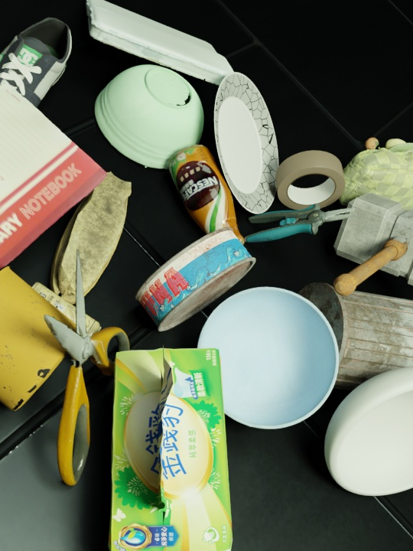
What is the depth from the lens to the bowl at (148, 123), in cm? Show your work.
Opposite edges: (120, 73), (180, 150)
Physical size across the view ≈ 12.8 cm
Size in pixels = sqrt((180 - 120)^2 + (150 - 73)^2) = 98 px
Focal length ≈ 700 px
Depth = focal length * physical size / size in pixels = 700 * 12.8 / 98 = 91.4 cm
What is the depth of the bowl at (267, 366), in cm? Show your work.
Opposite edges: (197, 346), (338, 347)
Physical size across the view ≈ 15.5 cm
Size in pixels = sqrt((338 - 197)^2 + (347 - 346)^2) = 141 px
Depth = focal length * physical size / size in pixels = 700 * 15.5 / 141 = 77.0 cm
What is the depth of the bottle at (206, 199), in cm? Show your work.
Opposite edges: (197, 144), (243, 243)
Physical size across the view ≈ 13.7 cm
Size in pixels = sqrt((243 - 197)^2 + (243 - 144)^2) = 109 px
Depth = focal length * physical size / size in pixels = 700 * 13.7 / 109 = 88.0 cm
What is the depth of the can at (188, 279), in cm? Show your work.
Opposite edges: (147, 312), (242, 243)
Physical size across the view ≈ 12.8 cm
Size in pixels = sqrt((242 - 147)^2 + (312 - 243)^2) = 117 px
Depth = focal length * physical size / size in pixels = 700 * 12.8 / 117 = 76.6 cm
